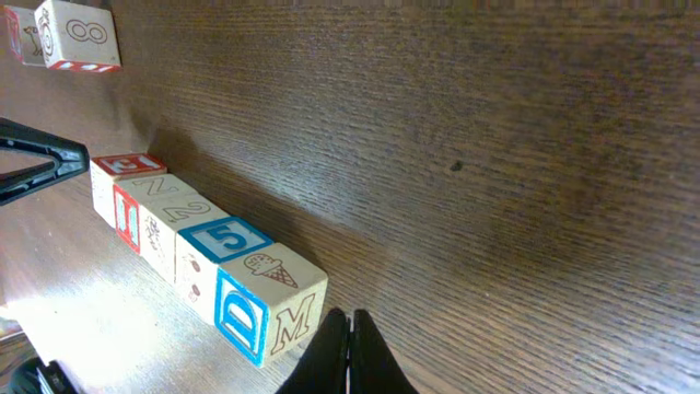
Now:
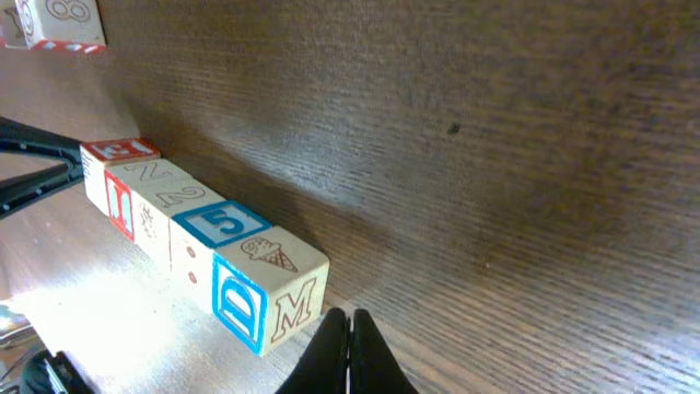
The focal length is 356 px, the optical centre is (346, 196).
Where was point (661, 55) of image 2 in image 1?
[645, 112]
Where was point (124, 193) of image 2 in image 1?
[132, 207]
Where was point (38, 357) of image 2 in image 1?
[28, 365]
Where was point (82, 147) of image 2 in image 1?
[92, 160]
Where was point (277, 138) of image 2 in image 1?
[286, 164]
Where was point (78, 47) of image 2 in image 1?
[93, 67]
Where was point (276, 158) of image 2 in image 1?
[284, 182]
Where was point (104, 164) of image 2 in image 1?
[113, 178]
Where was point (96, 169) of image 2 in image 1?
[105, 182]
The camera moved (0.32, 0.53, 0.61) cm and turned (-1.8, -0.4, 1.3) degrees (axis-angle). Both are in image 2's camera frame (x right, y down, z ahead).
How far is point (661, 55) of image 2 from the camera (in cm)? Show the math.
Same point in image 1: (645, 112)
Lens distortion: small
Corrected for the turn = (645, 112) rotated by (1.8, 0.4, -1.3) degrees = (650, 93)
Parallax in y = 93 - 55 = 38 px
Pixels from centre = 93 - 196 = -103 px
Depth = (focal length × move down - pixels from centre × move ahead) / parallax = (356 × 0.53 - (-103) × 0.61) / 38 = (188.68 - (-62.83)) / 38 = 251.51 / 38 = 6.6 cm
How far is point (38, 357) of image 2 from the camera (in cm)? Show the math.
Same point in image 1: (28, 365)
Lens distortion: small
Corrected for the turn = (28, 365) rotated by (1.8, 0.4, -1.3) degrees = (41, 357)
Parallax in x = 41 - 38 = 3 px, too small to triangulate
Estimated depth ≈ 151.1 cm
